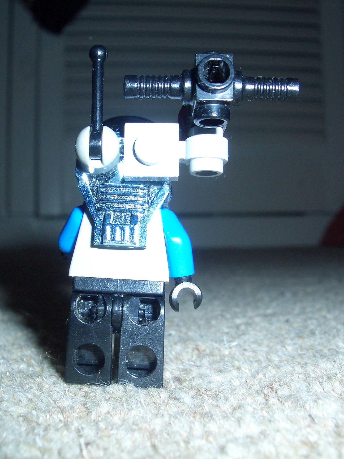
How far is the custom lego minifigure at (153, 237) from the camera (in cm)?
9.7
